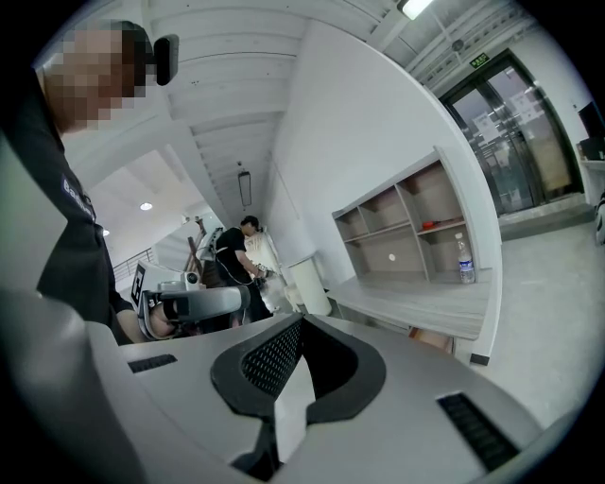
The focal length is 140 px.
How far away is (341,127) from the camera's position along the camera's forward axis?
2.791 ft

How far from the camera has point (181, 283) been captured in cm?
14.5

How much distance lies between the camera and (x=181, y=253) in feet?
10.29

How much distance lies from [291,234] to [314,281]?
1.21m

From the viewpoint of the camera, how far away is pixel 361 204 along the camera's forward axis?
2.888 ft

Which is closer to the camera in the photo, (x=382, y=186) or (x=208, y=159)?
(x=382, y=186)

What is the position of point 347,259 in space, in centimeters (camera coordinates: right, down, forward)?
(43.8, 16.3, 140.8)

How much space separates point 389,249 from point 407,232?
19.6cm

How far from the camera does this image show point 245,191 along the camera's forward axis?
2323 millimetres

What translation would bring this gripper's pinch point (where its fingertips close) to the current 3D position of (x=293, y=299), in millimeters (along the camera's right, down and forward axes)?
(-122, 621, 1546)

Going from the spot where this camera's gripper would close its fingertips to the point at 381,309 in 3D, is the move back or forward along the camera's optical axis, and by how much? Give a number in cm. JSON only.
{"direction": "forward", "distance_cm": 49.5}

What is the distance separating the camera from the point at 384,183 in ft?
2.50

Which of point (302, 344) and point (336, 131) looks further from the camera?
point (336, 131)

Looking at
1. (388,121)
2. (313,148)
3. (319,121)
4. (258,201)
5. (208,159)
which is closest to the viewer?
(388,121)

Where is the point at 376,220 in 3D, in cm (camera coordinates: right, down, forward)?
(49.1, -15.4, 90.0)

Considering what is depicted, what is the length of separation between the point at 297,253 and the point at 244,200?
1.46 m

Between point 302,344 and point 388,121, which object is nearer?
point 302,344

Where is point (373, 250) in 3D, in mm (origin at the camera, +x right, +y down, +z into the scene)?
(543, 59, 1046)

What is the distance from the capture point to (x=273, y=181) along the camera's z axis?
8.075ft

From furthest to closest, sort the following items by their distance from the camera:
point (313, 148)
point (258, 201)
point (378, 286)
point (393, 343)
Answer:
point (258, 201) → point (313, 148) → point (378, 286) → point (393, 343)

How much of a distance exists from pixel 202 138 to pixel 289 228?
1889mm

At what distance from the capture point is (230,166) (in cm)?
200.0

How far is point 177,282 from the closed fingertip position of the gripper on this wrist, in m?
0.16

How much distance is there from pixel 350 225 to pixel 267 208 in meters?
2.77

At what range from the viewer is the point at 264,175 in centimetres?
261.7

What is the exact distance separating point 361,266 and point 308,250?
1088 millimetres

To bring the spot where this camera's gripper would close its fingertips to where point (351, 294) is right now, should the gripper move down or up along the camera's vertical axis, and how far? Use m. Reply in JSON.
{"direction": "down", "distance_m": 0.292}
